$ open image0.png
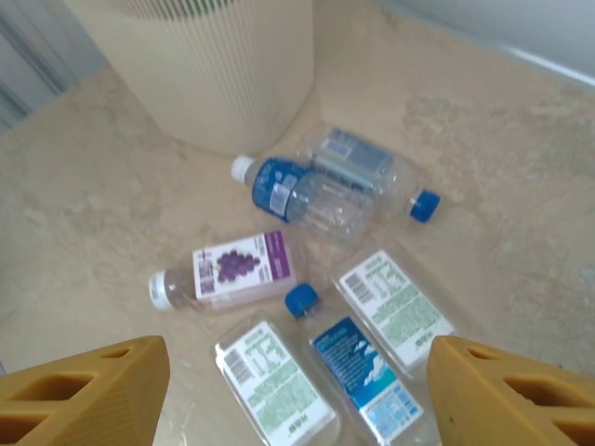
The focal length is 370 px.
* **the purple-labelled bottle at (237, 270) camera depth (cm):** 36
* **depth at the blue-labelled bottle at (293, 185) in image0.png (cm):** 37
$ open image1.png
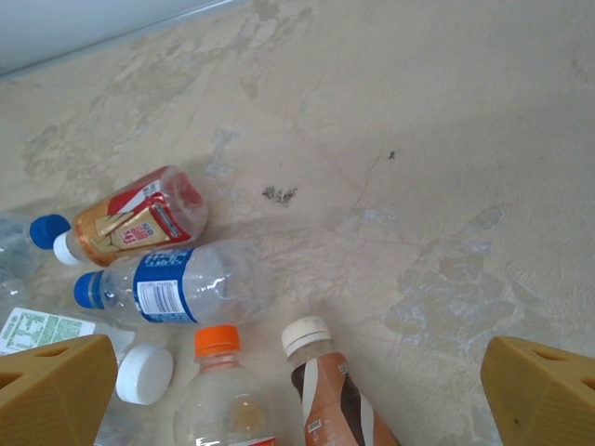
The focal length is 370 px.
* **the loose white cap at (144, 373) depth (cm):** 25
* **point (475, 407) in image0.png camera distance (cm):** 7
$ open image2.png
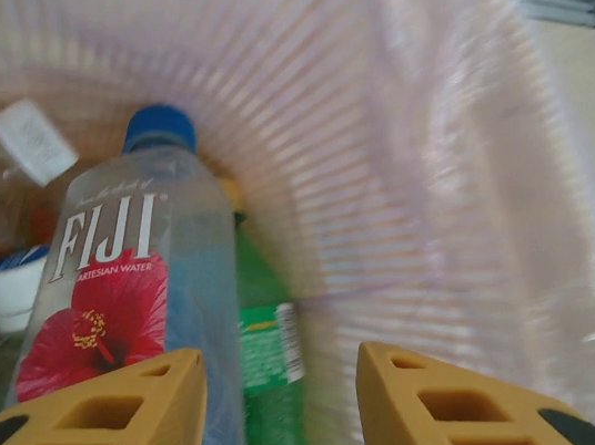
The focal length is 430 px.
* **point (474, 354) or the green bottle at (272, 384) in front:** point (474, 354)
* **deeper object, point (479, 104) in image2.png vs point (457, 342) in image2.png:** point (457, 342) in image2.png
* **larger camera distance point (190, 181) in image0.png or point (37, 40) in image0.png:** point (37, 40) in image0.png
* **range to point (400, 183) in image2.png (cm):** 13
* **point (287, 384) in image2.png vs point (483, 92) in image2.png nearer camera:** point (483, 92) in image2.png
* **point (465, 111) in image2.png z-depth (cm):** 11
